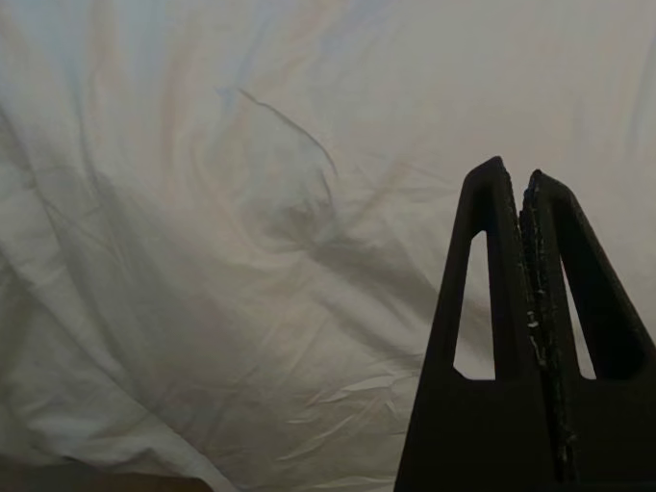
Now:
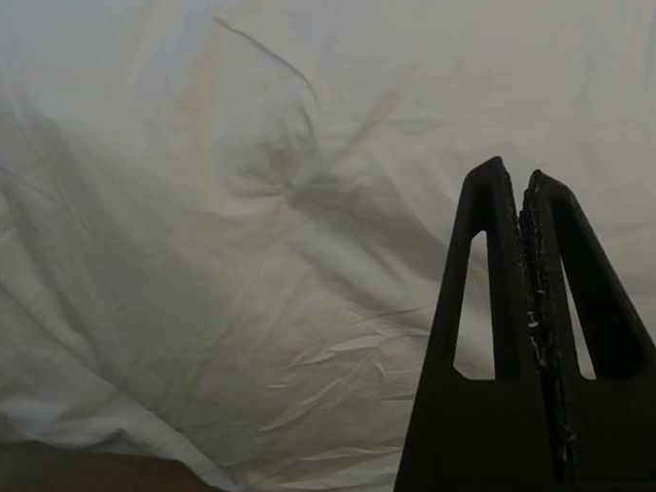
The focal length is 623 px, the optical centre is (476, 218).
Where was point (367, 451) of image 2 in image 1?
[375, 479]
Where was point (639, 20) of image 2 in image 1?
[624, 95]
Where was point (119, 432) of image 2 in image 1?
[147, 451]
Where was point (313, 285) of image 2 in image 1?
[329, 332]
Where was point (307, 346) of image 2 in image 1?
[323, 387]
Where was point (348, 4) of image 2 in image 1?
[361, 76]
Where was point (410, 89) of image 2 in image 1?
[417, 158]
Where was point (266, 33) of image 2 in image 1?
[288, 105]
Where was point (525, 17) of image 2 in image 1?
[521, 91]
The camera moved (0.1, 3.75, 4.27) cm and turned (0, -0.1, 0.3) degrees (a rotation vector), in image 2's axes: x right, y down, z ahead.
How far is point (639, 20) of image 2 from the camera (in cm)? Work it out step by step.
In image 1: (624, 95)
Lens distortion: small
With the camera's turn undone = (624, 95) rotated by (0, 0.1, -0.3) degrees = (625, 94)
Shift in y = 94 − 20 = 74 px
Pixels from centre = 94 − 218 = -124 px
Depth = (focal length × move down − pixels from centre × move ahead) ÷ shift = (623 × 3.75 − (-124) × 4.27) ÷ 74 = (2336.25 − (-529.48)) ÷ 74 = 2865.73 ÷ 74 = 38.7 cm
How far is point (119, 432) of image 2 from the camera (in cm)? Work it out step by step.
In image 1: (147, 451)
Lens distortion: small
With the camera's turn undone = (147, 451) rotated by (0, 0.1, -0.3) degrees = (150, 453)
Shift in x = 150 − 119 = 31 px
Pixels from centre = 150 − 476 = -326 px
Depth = (focal length × move right − pixels from centre × move ahead) ÷ shift = (623 × 0.1 − (-326) × 4.27) ÷ 31 = (62.3 − (-1392.02)) ÷ 31 = 1454.32 ÷ 31 = 46.9 cm
